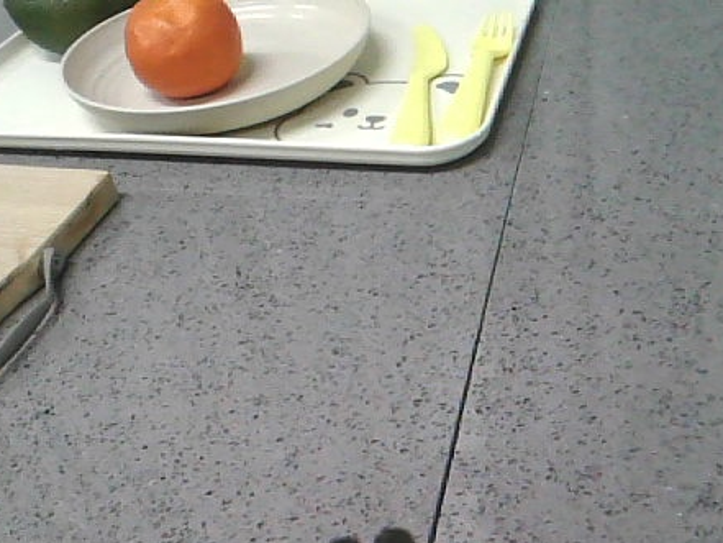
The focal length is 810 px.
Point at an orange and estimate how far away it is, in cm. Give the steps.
Pixel: (182, 41)
Edge pixels: (127, 49), (241, 49)
Size in the image = 241 - 127 = 114 px
Physical size: about 6.7 cm
Depth = focal length * physical size / size in the image = 810 * 6.7 / 114 = 47.6 cm
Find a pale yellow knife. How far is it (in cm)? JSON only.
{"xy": [412, 130], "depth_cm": 44.5}
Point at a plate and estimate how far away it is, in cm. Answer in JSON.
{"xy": [302, 45], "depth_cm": 55.8}
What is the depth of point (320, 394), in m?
0.316
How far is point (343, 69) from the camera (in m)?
0.487
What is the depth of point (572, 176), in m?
0.408
